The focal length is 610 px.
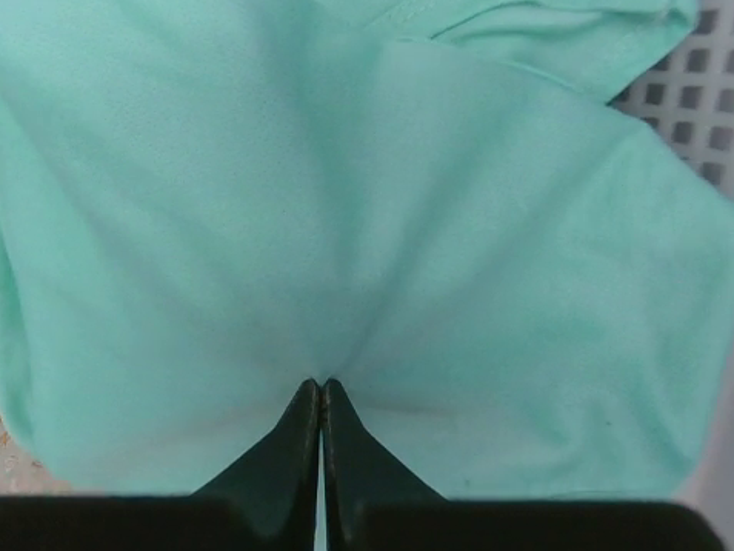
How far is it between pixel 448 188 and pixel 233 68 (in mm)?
67

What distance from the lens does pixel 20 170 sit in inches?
6.65

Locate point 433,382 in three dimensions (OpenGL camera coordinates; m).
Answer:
(0.020, -0.033, -0.187)

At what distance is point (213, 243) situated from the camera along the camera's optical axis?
169 mm

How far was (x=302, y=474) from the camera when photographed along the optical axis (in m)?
0.086

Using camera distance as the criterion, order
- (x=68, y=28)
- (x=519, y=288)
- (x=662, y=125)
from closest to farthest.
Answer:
(x=68, y=28)
(x=519, y=288)
(x=662, y=125)

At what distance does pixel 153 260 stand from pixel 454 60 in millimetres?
101

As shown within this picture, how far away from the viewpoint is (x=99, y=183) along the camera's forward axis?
164 mm

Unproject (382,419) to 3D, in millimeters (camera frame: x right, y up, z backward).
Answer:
(5, -45, -188)

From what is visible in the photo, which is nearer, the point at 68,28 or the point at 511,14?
the point at 68,28

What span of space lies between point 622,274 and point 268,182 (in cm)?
10.7

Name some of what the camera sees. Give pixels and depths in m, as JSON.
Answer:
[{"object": "teal-green t-shirt", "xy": [296, 170], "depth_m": 0.168}]

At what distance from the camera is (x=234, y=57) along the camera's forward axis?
16.0 cm

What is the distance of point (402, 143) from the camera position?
0.173 metres

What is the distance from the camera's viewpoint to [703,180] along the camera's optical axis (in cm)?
18.0

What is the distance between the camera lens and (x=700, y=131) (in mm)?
193

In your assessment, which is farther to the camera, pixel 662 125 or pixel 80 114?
pixel 662 125

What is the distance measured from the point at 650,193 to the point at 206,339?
0.136 m
